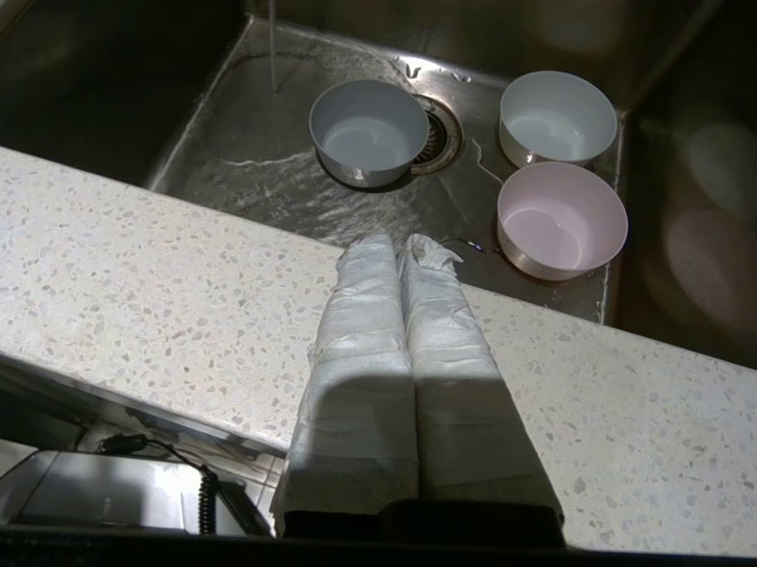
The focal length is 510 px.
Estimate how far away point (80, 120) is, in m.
0.40
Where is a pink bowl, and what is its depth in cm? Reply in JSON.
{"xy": [561, 217], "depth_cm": 50.8}
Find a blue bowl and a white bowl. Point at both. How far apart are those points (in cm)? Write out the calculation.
Blue bowl: at (369, 131), depth ≈ 55.2 cm
White bowl: at (557, 116), depth ≈ 56.5 cm
Gap across the image ≈ 21.2 cm
Depth gap = 56.5 − 55.2 = 1.3 cm
Total distance = √(gap across the image² + depth gap²) = √(21.2² + 1.3²) = 21.2 cm
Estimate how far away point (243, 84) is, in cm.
58.2
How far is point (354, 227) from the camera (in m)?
0.51
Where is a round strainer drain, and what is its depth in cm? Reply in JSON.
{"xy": [440, 140], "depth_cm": 56.3}
